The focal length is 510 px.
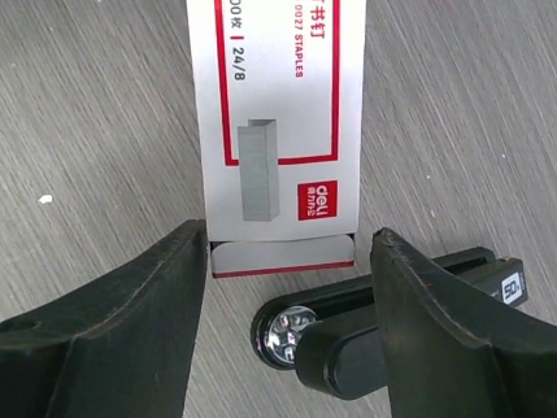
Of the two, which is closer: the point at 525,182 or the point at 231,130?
the point at 231,130

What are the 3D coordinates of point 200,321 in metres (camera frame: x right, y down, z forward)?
(-0.038, 0.055, 0.256)

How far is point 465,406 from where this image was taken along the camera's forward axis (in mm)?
71

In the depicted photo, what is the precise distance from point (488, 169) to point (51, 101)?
248 mm

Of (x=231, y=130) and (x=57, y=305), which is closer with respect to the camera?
(x=57, y=305)

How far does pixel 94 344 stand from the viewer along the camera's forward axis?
0.233 feet

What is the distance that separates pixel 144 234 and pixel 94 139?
5.0 centimetres

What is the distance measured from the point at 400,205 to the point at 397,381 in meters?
0.185

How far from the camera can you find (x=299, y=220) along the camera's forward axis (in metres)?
0.123

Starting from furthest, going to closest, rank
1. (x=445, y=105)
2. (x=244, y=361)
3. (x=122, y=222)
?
(x=445, y=105) > (x=244, y=361) > (x=122, y=222)

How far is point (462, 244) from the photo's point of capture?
30.4 cm

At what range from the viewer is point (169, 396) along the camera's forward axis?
4.45 inches

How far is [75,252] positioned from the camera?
0.237 m

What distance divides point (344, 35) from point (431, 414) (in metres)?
0.075

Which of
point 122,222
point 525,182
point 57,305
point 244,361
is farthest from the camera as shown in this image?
point 525,182

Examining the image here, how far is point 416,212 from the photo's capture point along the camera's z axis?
293 millimetres

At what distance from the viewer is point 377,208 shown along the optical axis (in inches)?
11.23

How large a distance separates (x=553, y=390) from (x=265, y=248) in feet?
0.265

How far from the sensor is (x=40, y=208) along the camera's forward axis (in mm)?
232

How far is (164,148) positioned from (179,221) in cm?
3.6

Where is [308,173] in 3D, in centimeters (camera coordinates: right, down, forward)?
(0.7, -0.8, 11.8)

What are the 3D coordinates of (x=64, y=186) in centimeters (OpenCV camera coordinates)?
(-9.8, -1.1, 23.4)

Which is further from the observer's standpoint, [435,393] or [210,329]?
[210,329]
